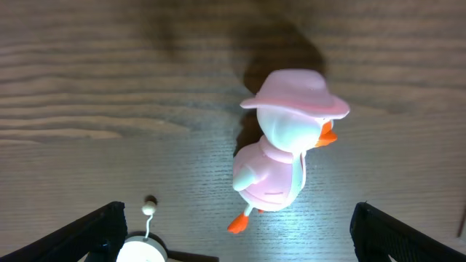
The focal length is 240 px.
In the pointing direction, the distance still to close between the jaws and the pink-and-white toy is 2.0 in.
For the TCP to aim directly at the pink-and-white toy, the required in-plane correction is 1.4 in right and 1.1 in up.
